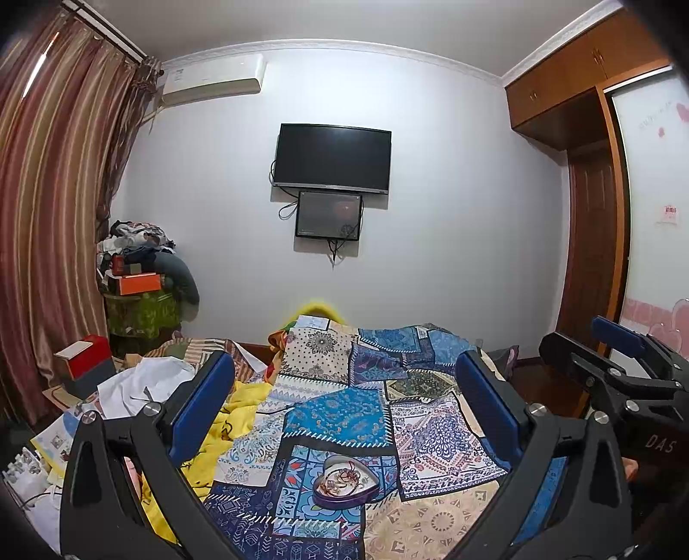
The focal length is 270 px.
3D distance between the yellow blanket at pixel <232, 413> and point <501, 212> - 80.7 in.
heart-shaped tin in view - True.
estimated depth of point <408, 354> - 38.2 in.
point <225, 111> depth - 59.3 in.
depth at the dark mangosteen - Not in this picture.
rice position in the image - Not found.
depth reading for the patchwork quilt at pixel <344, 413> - 20.7 in.
